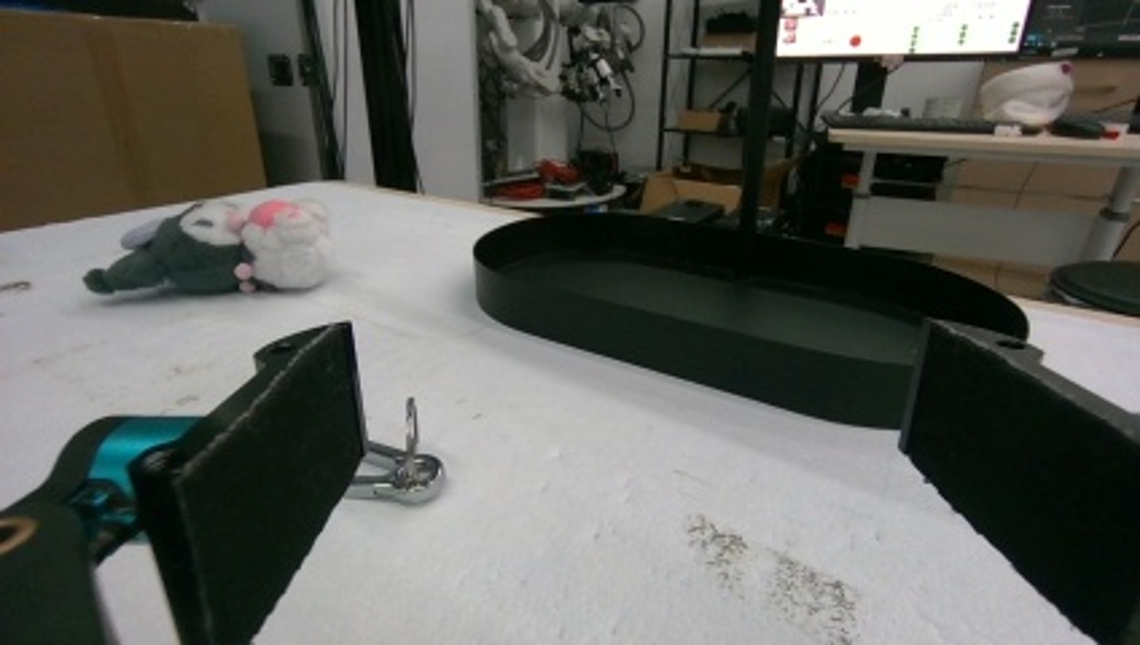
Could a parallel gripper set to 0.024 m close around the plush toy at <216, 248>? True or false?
False
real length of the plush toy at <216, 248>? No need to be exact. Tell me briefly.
The longest measurement of the plush toy at <216, 248> is around 0.12 m.
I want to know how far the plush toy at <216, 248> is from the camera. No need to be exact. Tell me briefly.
In camera coordinates, the plush toy at <216, 248> has a depth of 0.34 m.
